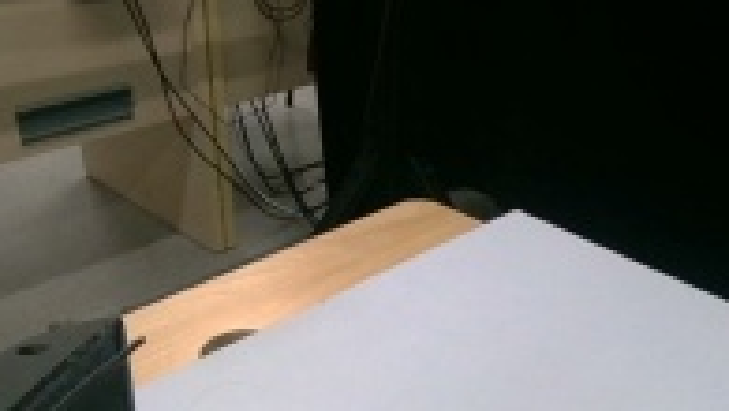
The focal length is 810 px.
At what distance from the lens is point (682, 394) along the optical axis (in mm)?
432

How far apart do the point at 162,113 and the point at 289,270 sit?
3.613ft

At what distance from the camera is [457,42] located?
4.987 feet

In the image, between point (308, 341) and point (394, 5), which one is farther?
point (394, 5)

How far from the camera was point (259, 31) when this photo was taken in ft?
5.588

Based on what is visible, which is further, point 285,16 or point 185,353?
point 285,16

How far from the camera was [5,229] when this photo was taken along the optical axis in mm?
1872

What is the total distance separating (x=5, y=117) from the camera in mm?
1415

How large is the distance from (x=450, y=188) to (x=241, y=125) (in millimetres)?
496

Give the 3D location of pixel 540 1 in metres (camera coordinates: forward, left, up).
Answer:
(1.397, -0.300, 0.341)

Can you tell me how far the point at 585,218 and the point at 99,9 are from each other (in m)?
0.914

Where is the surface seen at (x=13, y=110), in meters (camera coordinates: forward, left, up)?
(1.419, 0.579, 0.153)

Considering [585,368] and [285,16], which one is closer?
[585,368]

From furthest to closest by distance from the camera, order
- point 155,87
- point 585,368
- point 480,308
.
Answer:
1. point 155,87
2. point 480,308
3. point 585,368

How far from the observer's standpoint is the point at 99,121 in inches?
60.18

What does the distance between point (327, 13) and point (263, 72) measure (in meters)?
0.351

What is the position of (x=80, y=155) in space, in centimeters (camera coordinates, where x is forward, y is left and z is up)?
(223.6, 74.5, 12.7)

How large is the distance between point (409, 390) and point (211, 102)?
4.307ft

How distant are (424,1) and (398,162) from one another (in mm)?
304

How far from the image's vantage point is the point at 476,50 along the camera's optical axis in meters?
1.530

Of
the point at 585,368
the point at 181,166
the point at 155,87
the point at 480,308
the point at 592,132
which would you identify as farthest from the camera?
the point at 181,166

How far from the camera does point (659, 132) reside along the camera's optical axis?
1.273 metres

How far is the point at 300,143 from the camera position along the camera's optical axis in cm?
207.0
